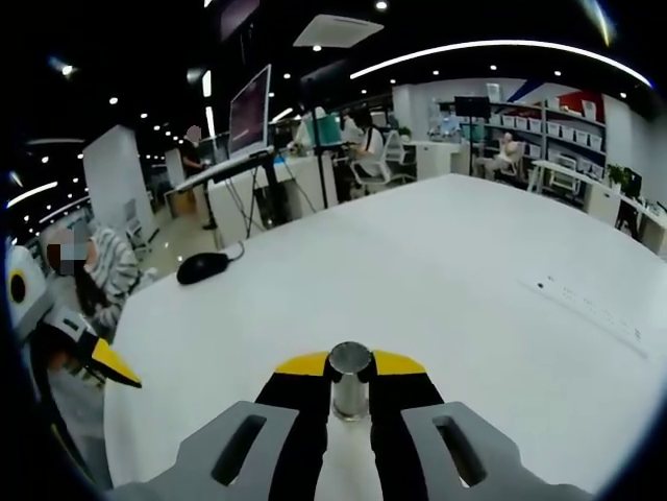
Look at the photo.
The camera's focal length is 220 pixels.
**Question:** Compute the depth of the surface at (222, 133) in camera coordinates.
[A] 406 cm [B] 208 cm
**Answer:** A

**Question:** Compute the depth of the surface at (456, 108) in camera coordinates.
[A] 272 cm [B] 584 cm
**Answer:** A

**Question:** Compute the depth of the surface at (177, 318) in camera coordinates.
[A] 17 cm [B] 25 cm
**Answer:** B

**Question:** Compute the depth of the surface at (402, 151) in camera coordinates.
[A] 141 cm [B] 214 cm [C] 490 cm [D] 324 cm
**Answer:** D

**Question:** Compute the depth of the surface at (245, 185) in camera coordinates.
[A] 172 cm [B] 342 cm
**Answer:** A

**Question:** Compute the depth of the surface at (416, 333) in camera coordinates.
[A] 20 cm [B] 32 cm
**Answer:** A

